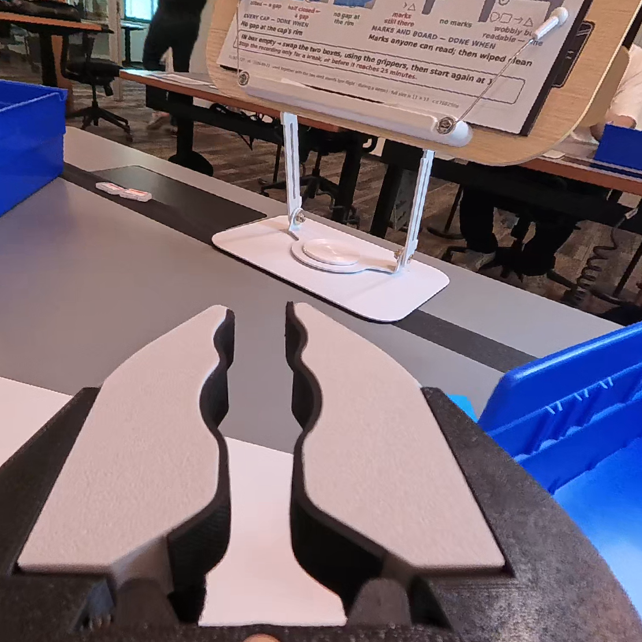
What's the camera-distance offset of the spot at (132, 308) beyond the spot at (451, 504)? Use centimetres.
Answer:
28.1 cm
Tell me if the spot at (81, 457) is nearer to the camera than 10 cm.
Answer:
yes
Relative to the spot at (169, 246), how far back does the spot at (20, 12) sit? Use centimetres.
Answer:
237.9 cm
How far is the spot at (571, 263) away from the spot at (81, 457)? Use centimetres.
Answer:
337.6 cm
